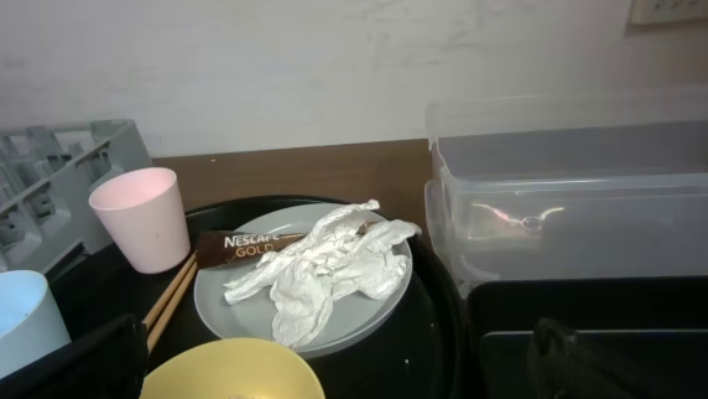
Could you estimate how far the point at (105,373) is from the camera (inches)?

3.1

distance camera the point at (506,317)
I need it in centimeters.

29.8

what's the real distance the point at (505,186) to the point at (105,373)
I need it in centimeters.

25.2

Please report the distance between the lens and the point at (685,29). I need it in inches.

20.8

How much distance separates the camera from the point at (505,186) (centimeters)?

27.4

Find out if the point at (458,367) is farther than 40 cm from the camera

no

